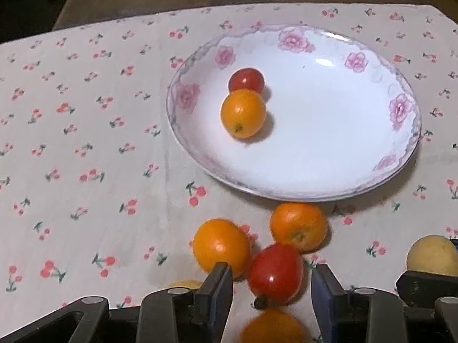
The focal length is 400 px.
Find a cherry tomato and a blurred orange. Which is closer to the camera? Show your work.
Cherry tomato: pixel (246, 81), depth: about 29.4 cm
Blurred orange: pixel (271, 341), depth: about 19.3 cm
Depths: 19.3 < 29.4
Answer: blurred orange
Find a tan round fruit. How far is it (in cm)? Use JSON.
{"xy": [435, 257], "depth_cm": 16.5}
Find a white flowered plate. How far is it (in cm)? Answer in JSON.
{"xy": [403, 154], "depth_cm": 25.4}
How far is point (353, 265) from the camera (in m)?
0.244
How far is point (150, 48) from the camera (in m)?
0.360
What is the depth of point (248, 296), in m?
0.228
